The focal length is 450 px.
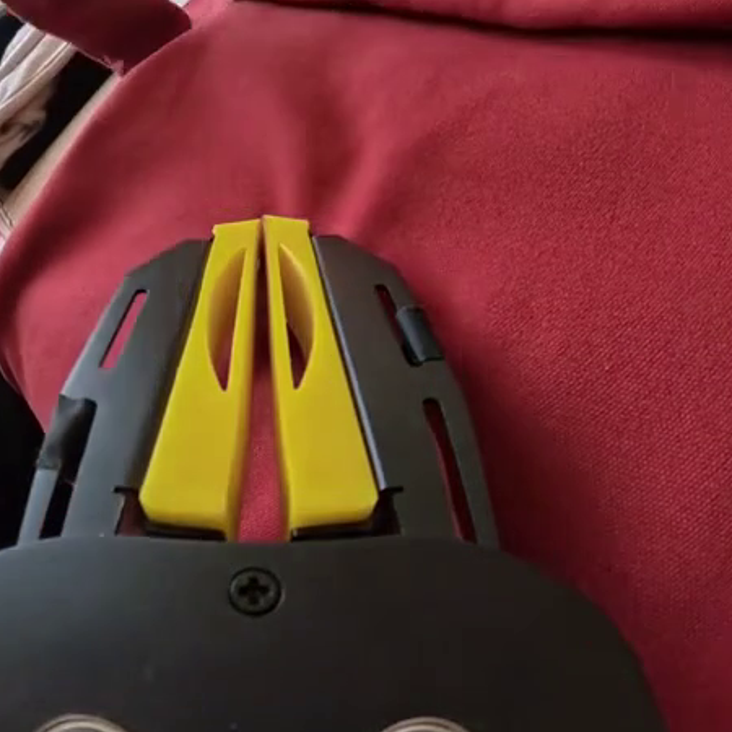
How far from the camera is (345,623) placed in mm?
52

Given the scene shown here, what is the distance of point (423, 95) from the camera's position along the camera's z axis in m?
0.159

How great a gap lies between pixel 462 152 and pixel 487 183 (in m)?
0.016

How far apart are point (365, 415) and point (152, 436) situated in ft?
0.117

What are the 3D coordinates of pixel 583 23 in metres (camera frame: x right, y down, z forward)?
(0.095, -0.123, 0.138)

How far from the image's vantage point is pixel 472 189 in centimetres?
14.0

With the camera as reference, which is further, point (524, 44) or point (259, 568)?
point (524, 44)

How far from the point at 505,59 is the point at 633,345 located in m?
0.120

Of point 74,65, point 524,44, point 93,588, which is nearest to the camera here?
point 93,588

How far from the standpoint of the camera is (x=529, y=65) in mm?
144

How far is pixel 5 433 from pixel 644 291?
436mm

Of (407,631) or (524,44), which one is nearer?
(407,631)

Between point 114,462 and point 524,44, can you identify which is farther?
point 524,44

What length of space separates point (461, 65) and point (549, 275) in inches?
3.96

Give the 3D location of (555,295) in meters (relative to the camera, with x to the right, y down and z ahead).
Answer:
(0.051, -0.016, 0.119)

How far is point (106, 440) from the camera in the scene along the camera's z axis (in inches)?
2.61

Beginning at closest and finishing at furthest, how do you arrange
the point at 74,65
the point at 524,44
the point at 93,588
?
the point at 93,588, the point at 524,44, the point at 74,65

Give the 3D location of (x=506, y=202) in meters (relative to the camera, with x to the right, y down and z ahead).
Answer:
(0.045, -0.047, 0.134)

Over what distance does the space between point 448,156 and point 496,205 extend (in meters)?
0.027

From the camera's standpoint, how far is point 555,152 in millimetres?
131

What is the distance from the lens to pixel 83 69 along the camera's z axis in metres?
0.388

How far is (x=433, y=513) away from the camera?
0.233ft

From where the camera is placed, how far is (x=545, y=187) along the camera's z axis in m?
0.129
